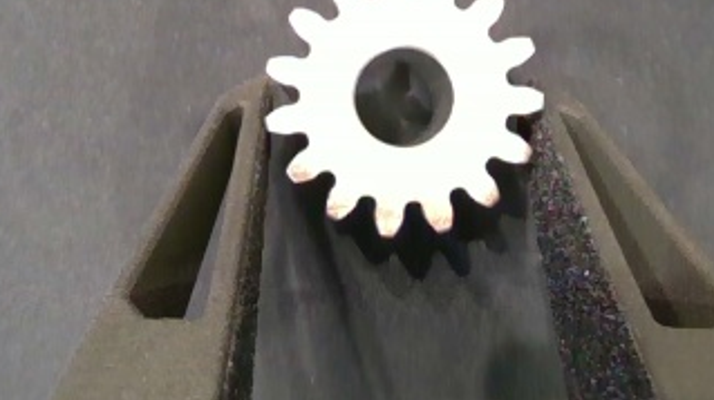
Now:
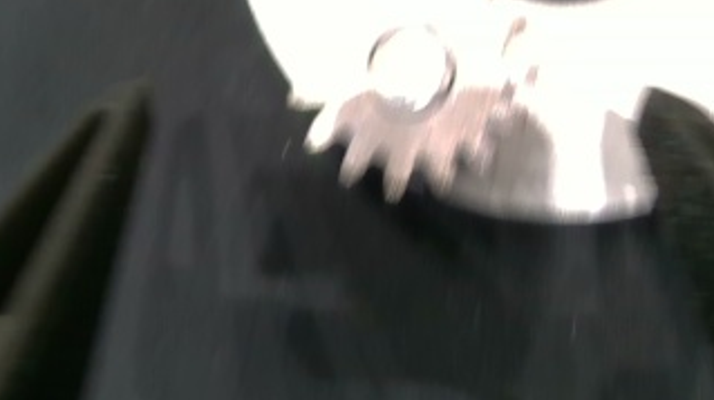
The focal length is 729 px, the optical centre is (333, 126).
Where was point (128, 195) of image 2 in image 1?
on the gripper
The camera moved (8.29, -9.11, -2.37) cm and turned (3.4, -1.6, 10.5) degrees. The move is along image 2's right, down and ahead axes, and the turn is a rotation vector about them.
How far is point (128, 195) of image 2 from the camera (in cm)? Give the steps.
Match in image 1: it moves with the camera, so can't triangulate
Estimated depth ≈ 10.7 cm
